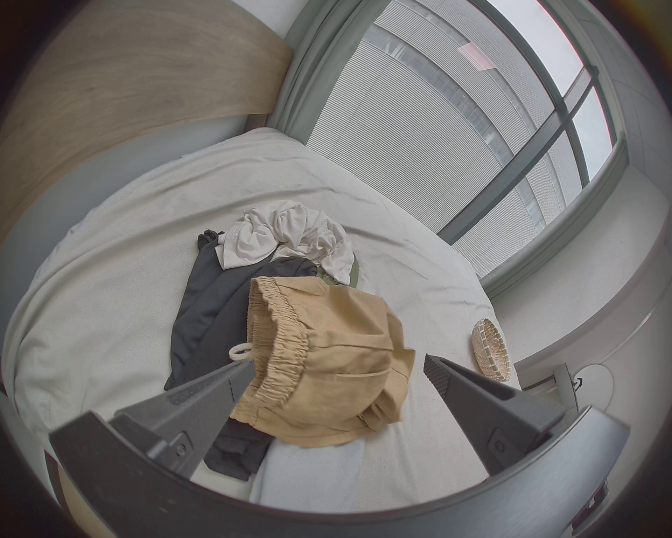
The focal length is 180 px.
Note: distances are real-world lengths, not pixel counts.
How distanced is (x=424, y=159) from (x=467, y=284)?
34.89 inches

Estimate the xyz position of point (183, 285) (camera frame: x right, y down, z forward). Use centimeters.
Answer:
(-23.5, 2.5, 22.9)

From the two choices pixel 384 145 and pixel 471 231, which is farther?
pixel 471 231

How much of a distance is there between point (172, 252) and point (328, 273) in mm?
304

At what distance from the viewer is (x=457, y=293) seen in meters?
0.803

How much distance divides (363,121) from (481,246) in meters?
1.426

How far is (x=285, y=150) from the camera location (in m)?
0.739

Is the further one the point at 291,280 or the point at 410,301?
the point at 410,301

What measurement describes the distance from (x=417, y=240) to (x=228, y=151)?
940 millimetres

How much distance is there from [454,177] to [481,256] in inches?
32.28

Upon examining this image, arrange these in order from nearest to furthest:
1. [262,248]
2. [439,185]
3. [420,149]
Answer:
[262,248] < [420,149] < [439,185]

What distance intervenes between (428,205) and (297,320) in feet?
4.865

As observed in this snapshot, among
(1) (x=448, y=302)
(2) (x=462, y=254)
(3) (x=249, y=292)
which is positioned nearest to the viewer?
(3) (x=249, y=292)

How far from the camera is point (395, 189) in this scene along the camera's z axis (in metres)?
1.232

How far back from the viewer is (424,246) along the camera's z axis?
92.8 cm

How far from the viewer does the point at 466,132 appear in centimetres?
88.2

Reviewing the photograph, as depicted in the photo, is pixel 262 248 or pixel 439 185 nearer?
pixel 262 248

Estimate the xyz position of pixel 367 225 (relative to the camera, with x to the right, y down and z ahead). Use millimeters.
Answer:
(122, -165, 672)

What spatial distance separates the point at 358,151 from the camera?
1061 millimetres

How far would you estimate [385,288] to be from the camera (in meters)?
0.510

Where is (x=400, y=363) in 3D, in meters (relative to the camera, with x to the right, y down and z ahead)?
(0.113, 0.162, 0.282)

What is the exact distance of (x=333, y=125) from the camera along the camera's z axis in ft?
3.132

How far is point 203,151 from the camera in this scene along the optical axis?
42.6 cm
